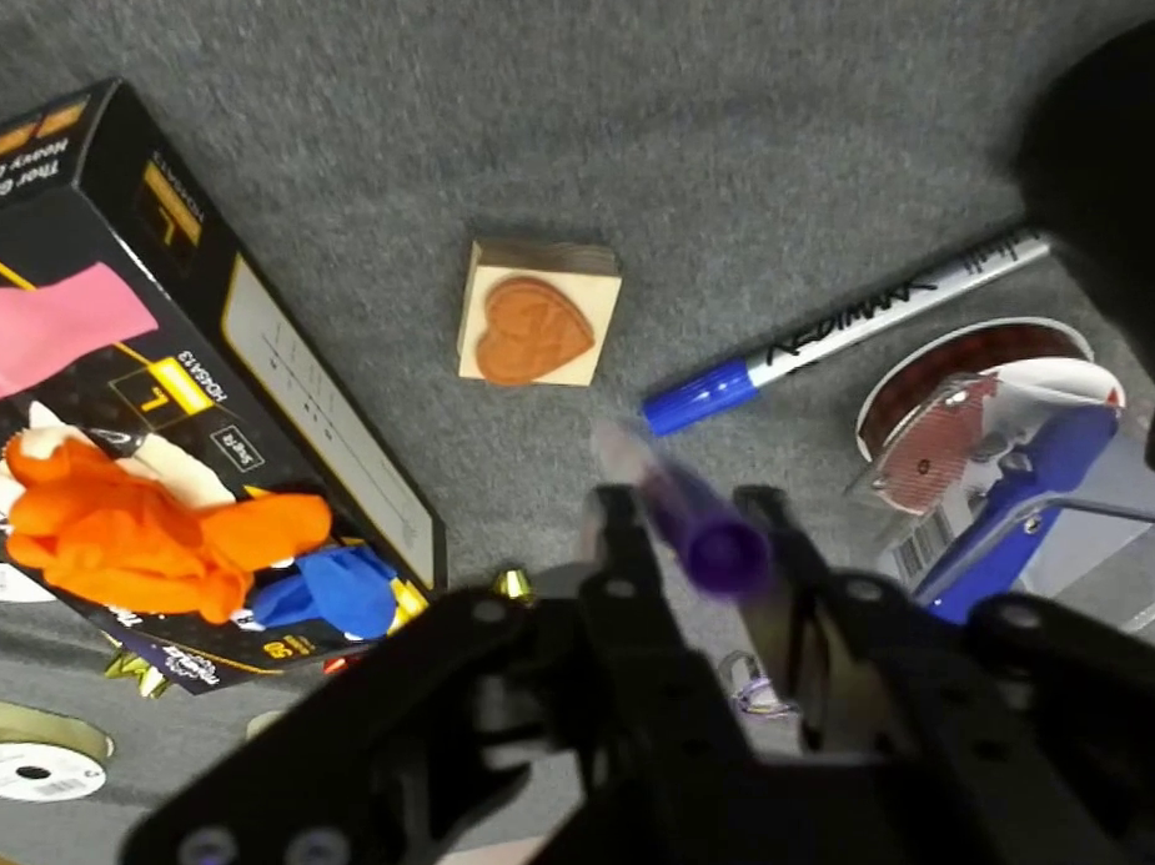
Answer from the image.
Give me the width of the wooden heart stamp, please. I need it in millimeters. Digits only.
41
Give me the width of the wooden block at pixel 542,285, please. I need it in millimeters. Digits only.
55
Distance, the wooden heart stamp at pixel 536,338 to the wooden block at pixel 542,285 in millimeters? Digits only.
22
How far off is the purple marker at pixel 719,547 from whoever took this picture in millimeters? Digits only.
147
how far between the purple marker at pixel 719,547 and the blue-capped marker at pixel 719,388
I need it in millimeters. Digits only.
236
